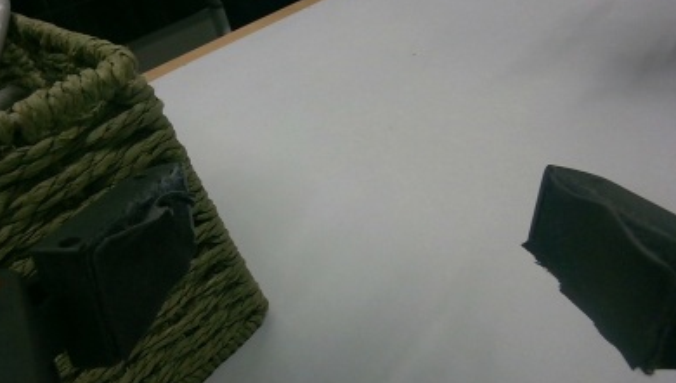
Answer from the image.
What's the range from the camera to the surface at (397, 82) (inches)? A rough figure will do. Don't use digits.
Answer:
thirteen inches
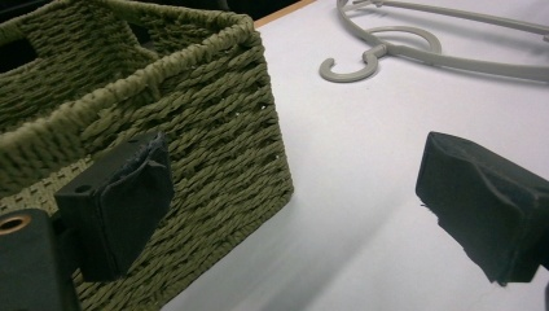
What's the range from the camera to the surface at (130, 130) (inches)? A rough figure will do. Don't use digits.
Answer:
four inches
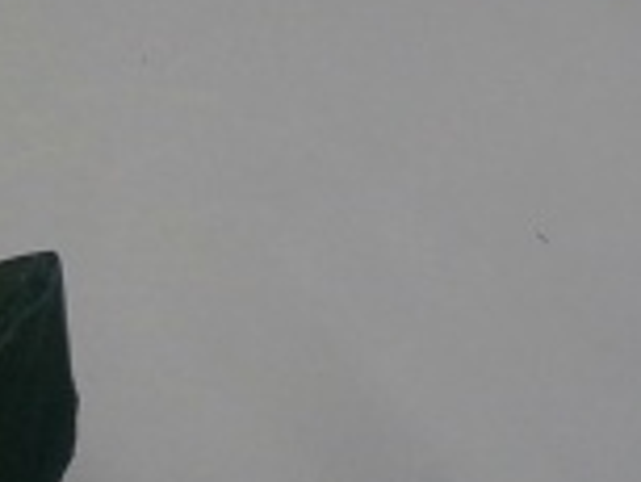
What's the range from the camera to the surface at (412, 207) (inches)? A rough figure will do. Don't use digits.
Answer:
ten inches
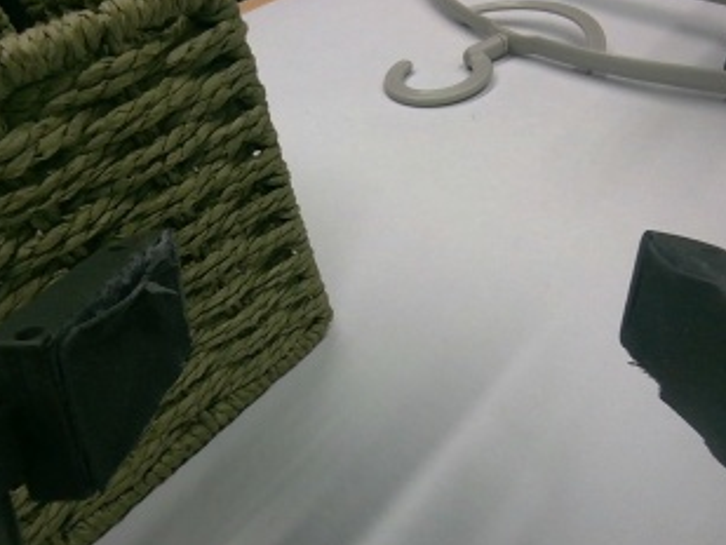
What's the range from the camera to the surface at (724, 318) (inches)? A rough figure will do. Don't use digits.
Answer:
three inches
